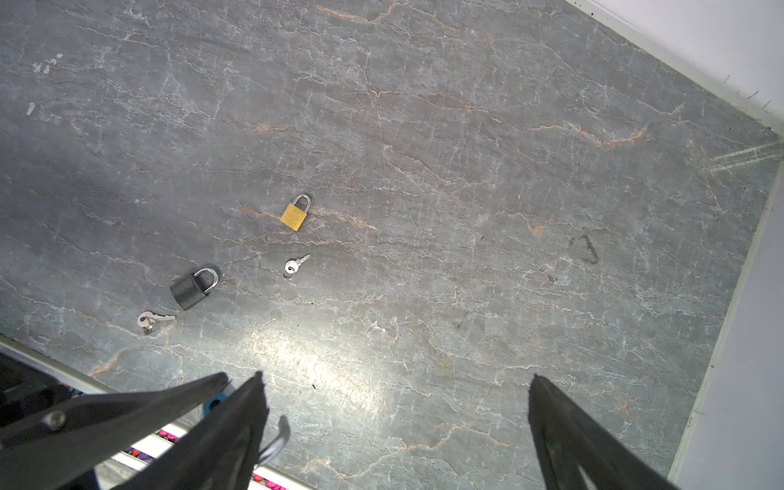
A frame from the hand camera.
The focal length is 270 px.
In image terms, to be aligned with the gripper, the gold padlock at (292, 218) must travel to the right.
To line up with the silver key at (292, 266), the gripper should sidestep left.
